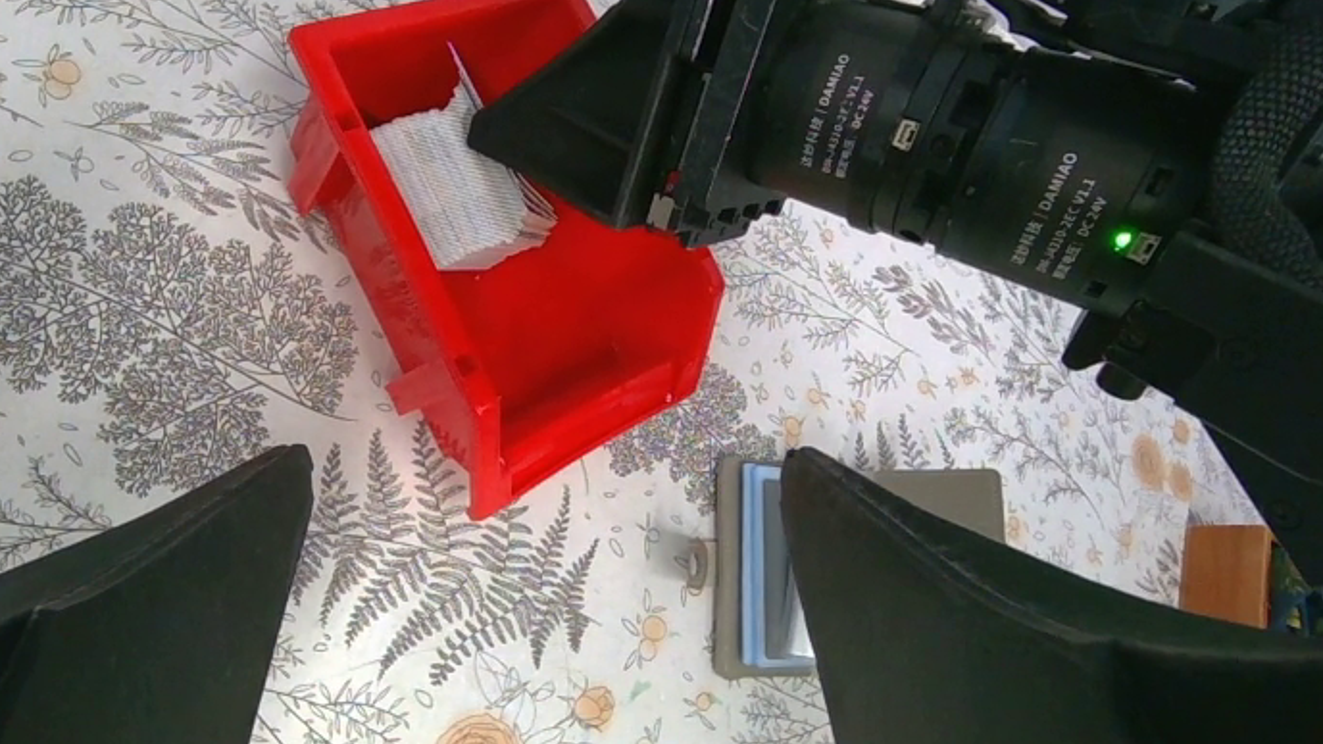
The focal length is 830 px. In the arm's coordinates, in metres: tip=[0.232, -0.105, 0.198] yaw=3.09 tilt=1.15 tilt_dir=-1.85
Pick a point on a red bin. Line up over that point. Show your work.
Red bin: pixel (552, 345)
Spot straight below the gripper: (330, 510)
Offset right in the picture: about 0.095 m
Offset up in the picture: about 0.076 m
Picture right, in the arm's axes = (cos(yaw), sin(yaw)) = (cos(3.09), sin(3.09)) = (-0.999, 0.052)
Picture up, in the arm's axes = (-sin(yaw), cos(yaw)) = (-0.052, -0.999)
Move = offset right * picture right + offset up * picture up = 0.095 * (-0.999, 0.052) + 0.076 * (-0.052, -0.999) = (-0.099, -0.071) m
New position = tip + move = (0.232, -0.105) + (-0.099, -0.071) = (0.133, -0.176) m
Distance to move = sqrt((-0.099)^2 + (-0.071)^2) = 0.122 m
Lined up already (within 0.02 m)? 0.122 >= 0.02, so no
